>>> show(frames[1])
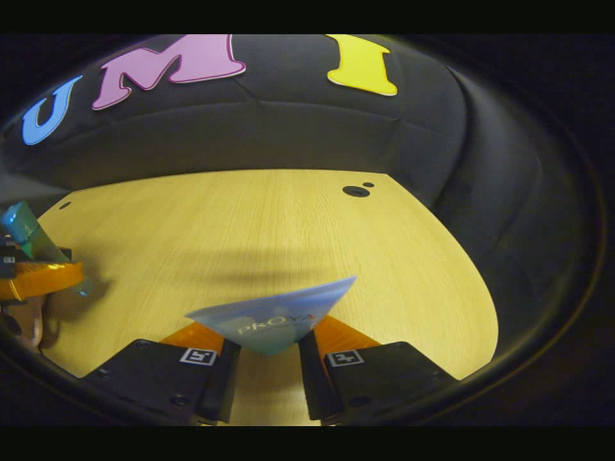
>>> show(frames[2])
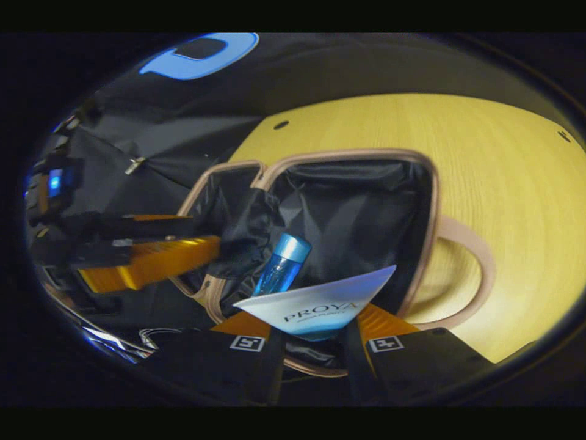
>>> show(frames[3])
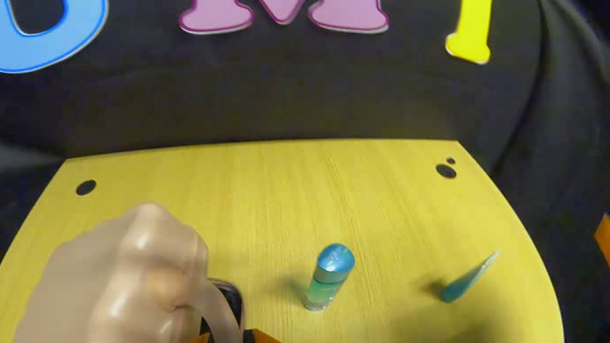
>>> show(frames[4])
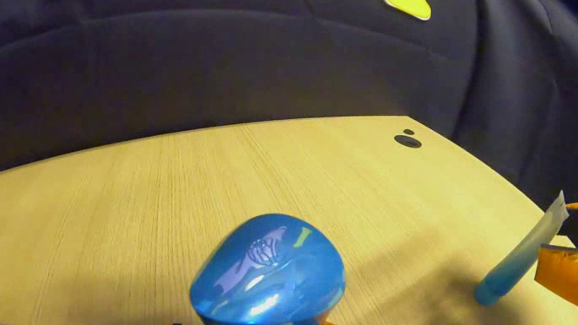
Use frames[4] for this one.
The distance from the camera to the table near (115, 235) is 0.227 metres.
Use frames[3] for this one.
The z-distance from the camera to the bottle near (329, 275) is 0.278 metres.
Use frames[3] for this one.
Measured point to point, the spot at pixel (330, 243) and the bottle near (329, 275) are 0.184 metres apart.
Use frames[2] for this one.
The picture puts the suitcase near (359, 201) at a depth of 0.242 metres.
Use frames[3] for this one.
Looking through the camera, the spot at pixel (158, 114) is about 0.506 metres away.
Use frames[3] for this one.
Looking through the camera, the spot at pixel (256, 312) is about 0.347 metres away.
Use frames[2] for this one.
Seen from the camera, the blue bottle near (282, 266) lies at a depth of 0.228 metres.
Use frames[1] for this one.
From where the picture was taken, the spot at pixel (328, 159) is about 0.460 metres away.
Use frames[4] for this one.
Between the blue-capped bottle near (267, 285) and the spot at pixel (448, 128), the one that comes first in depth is the blue-capped bottle near (267, 285).
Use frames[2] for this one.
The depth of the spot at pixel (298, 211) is 0.286 metres.
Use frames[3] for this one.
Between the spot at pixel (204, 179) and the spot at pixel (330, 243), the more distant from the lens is the spot at pixel (204, 179).
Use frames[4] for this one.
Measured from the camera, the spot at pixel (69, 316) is 0.133 metres away.
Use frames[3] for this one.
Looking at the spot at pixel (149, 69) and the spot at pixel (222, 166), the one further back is the spot at pixel (222, 166).
